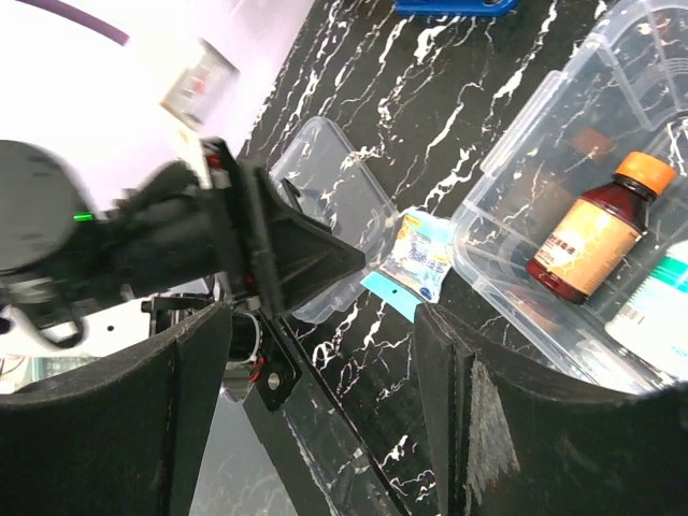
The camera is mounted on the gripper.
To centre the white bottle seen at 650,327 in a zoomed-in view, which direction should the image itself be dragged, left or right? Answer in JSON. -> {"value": "left"}
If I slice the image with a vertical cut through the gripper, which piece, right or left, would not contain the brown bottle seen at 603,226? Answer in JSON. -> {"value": "left"}
